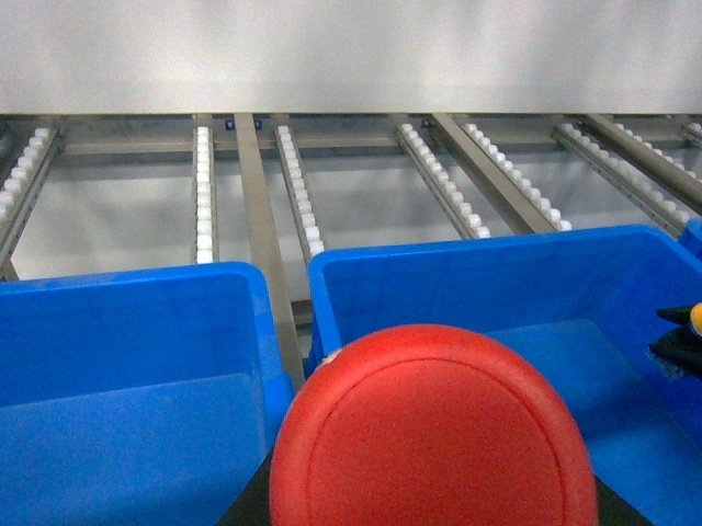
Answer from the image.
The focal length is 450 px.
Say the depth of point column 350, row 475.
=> 6.7 cm
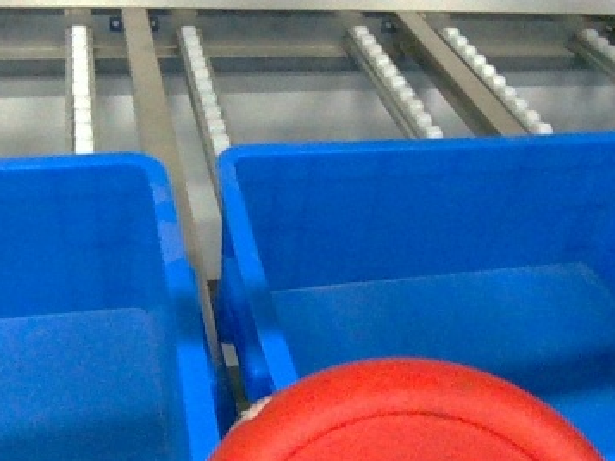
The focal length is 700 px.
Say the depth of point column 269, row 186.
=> 56.6 cm
